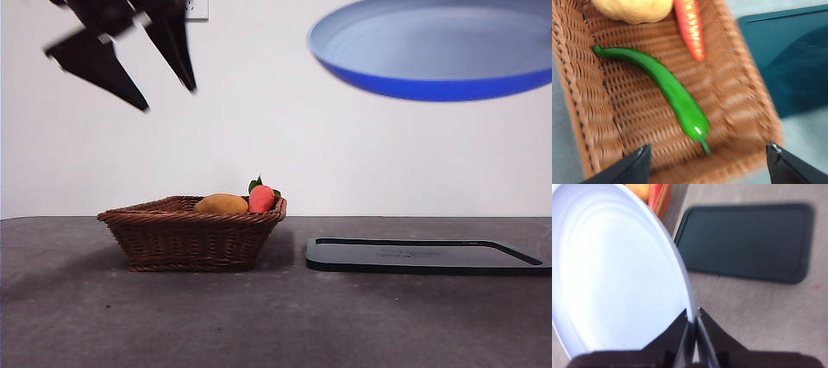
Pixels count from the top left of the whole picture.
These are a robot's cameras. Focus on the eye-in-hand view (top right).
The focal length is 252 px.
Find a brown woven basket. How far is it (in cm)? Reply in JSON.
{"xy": [750, 128], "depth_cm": 29.2}
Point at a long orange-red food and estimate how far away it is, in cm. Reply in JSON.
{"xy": [686, 8], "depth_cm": 31.2}
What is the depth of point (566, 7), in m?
0.28
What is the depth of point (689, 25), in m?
0.32
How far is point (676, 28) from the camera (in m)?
0.34
